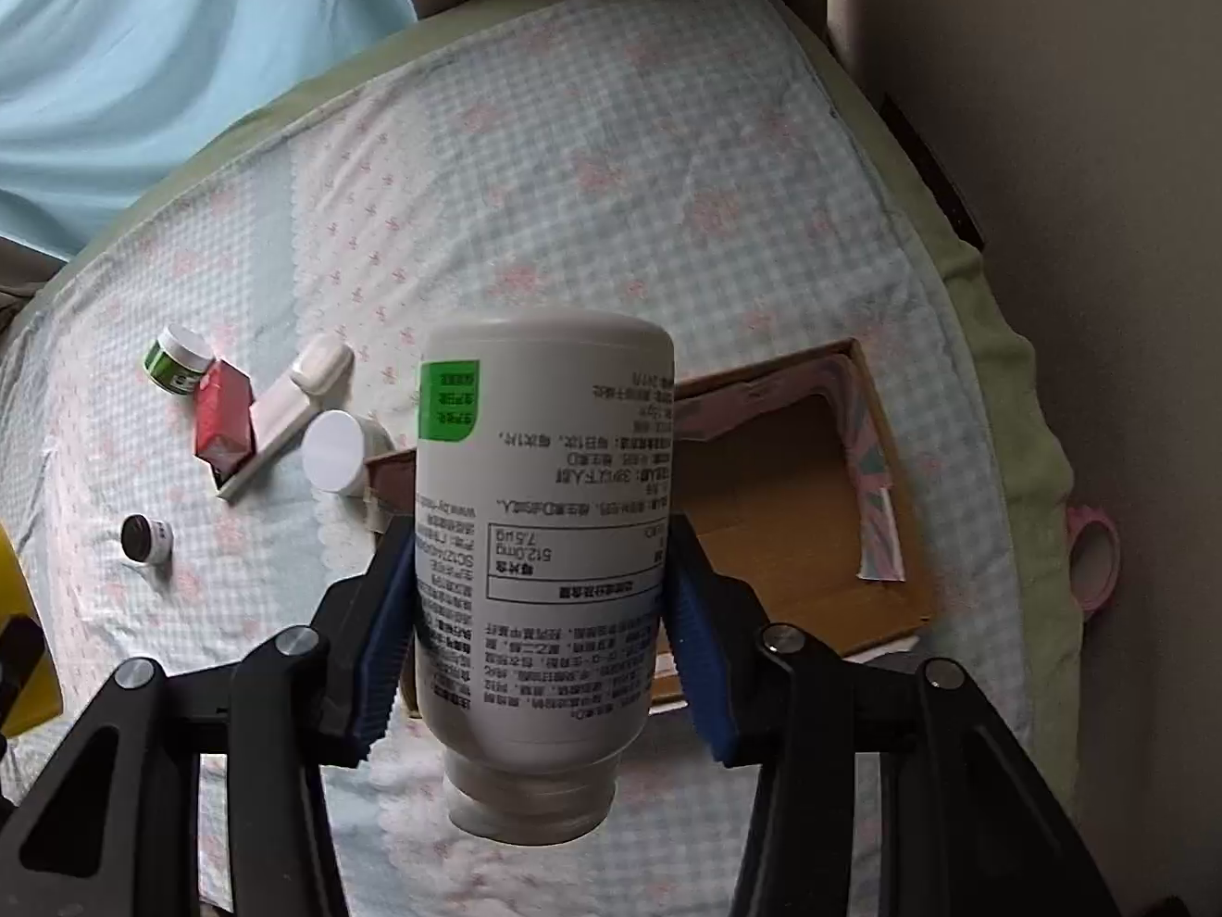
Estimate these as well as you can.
Query: is a 4 inches opening between the fingers too small for the white pill bottle?
Result: No.
Query: Toward the white lid @ 515,809, how far does the white pill bottle @ 545,411 need to go in each camera direction: left/right, up/down, forward/back? In inches, please.
Result: 0.2 inches to the left, 3.0 inches down and 0.1 inches back.
